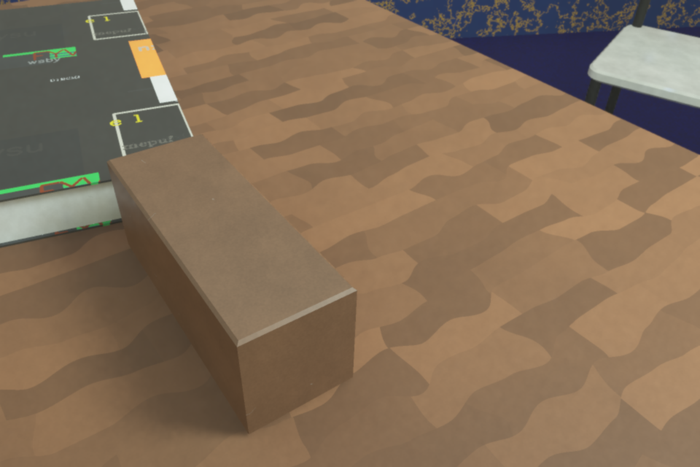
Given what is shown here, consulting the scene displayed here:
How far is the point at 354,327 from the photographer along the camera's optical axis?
195 millimetres

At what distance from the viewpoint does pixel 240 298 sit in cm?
17.9

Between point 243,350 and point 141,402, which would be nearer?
point 243,350

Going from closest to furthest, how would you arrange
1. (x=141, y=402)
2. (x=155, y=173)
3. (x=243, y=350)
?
(x=243, y=350) < (x=141, y=402) < (x=155, y=173)

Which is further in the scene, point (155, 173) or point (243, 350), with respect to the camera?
point (155, 173)

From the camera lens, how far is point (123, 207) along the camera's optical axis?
242 millimetres

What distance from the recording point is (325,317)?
0.183 meters

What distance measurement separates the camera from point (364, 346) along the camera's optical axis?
0.224 metres

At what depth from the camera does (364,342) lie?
0.740 ft

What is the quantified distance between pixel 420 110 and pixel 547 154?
8.2 centimetres

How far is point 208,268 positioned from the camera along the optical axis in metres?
0.190

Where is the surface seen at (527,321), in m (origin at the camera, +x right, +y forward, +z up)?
(0.069, 0.236, -0.034)

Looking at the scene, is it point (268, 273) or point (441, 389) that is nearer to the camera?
point (268, 273)

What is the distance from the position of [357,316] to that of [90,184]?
129 mm

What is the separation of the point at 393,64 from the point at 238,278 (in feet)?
0.921

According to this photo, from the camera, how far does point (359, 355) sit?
0.723ft

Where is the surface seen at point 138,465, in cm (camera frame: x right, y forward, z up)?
(-6.5, 18.5, -7.1)

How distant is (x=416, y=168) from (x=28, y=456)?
21.6 centimetres

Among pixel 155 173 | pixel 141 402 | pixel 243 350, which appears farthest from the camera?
pixel 155 173

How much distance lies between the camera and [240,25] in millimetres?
475

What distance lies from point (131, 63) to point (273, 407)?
25.1 cm

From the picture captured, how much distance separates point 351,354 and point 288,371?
0.083ft

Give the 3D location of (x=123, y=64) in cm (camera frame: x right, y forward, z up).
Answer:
(-13.4, 35.6, 10.0)
